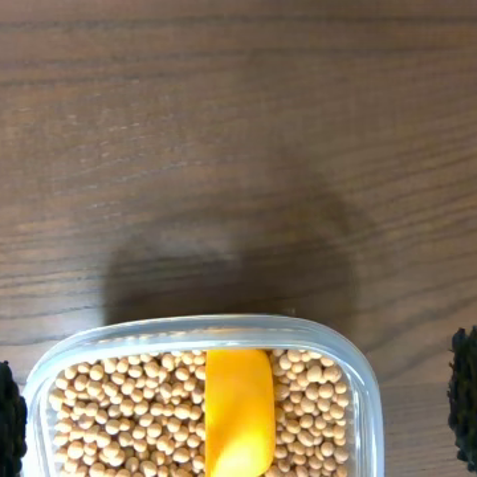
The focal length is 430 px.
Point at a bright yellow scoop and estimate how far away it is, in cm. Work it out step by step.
Position in the image: (240, 382)
Edge pixels: (206, 413), (273, 413)
Size in the image = 273 - 206 = 67 px
Actual size ≈ 3.0 cm
Depth = focal length * actual size / size in the image = 430 * 3.0 / 67 = 19.3 cm
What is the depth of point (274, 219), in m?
0.24
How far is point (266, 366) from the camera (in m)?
0.20
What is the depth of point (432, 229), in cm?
24.5
